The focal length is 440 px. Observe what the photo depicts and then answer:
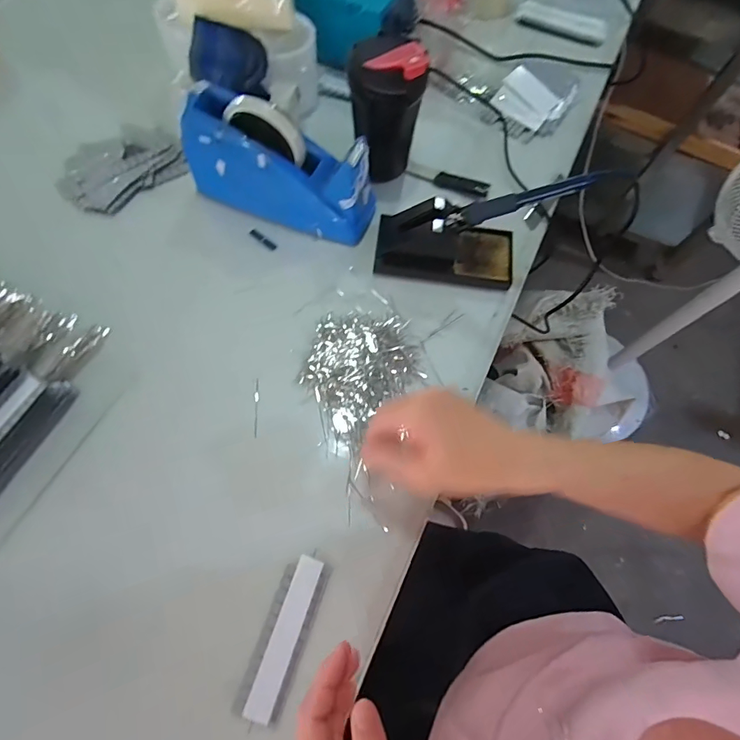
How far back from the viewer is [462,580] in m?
0.572

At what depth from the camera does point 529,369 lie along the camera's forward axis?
873 mm

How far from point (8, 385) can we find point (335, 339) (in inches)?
12.33

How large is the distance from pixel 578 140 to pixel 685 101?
0.723 meters

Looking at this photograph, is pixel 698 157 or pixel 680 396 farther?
pixel 680 396

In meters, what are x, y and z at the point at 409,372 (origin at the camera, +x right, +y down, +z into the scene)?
(0.042, 0.003, 0.468)

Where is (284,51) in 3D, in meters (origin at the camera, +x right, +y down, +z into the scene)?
(-0.102, -0.382, 0.531)

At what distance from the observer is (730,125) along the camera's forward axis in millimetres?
1116

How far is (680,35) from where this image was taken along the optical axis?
99.0 centimetres

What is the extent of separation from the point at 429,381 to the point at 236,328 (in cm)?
21.6

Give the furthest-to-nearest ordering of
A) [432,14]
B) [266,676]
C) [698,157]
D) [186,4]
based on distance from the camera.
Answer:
[698,157] > [432,14] > [186,4] > [266,676]

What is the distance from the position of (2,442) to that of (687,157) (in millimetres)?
1497

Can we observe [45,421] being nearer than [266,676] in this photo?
No

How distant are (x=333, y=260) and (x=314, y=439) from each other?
215mm

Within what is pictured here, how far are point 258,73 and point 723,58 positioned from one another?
1068mm

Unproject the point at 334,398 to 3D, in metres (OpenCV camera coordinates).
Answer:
(-0.036, 0.029, 0.452)

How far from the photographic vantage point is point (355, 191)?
47.8 centimetres

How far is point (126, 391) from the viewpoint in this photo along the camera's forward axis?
1.486 ft

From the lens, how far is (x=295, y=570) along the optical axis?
1.292 ft

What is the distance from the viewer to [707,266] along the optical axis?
131.2cm

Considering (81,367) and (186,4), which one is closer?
(81,367)

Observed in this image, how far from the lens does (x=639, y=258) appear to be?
4.844ft

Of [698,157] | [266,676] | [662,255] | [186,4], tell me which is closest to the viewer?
[266,676]
